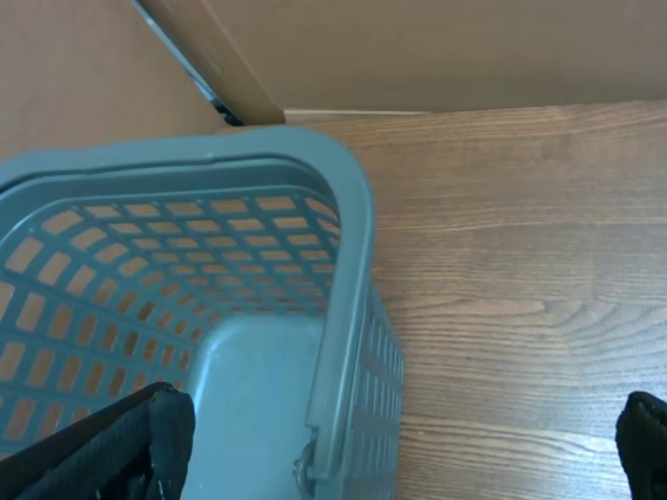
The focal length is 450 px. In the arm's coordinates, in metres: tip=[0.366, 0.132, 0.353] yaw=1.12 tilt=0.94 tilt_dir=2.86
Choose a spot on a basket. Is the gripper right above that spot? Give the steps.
Basket: at (343, 278)
Where the gripper would land: (486, 463)
Offset right in the image ~ -0.043 m
Offset up in the image ~ 0.068 m
Image right, in the arm's axes = (cos(yaw), sin(yaw)) = (cos(1.12), sin(1.12)) = (0.436, 0.900)
Image up, in the arm's axes = (-sin(yaw), cos(yaw)) = (-0.900, 0.436)
Move = offset right * image right + offset up * image up = -0.043 * (0.436, 0.900) + 0.068 * (-0.900, 0.436) = (-0.080, -0.009) m
New position = tip + move = (0.366, 0.132) + (-0.080, -0.009) = (0.286, 0.123) m
Distance to move = sqrt((-0.080)**2 + (-0.009)**2) = 0.081 m
Lined up (within 0.02 m)? 0.081 >= 0.02, so no
